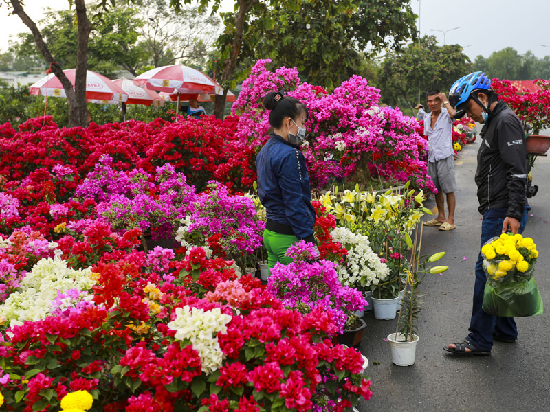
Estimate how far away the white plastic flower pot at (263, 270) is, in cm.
559.8
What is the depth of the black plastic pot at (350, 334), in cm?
412.1
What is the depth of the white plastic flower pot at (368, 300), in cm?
510.9
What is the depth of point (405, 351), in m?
4.008
